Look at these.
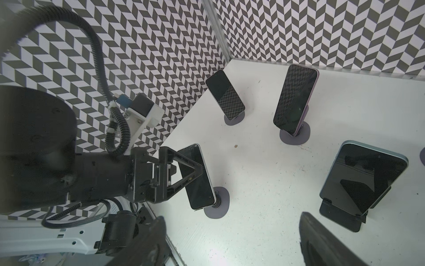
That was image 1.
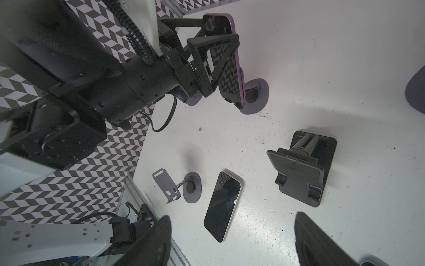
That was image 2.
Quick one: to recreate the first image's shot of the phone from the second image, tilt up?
no
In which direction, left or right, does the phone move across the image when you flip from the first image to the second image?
left
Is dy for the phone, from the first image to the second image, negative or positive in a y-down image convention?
positive
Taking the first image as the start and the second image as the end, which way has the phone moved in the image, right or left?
left
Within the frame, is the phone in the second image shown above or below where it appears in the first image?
below
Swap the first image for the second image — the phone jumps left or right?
left
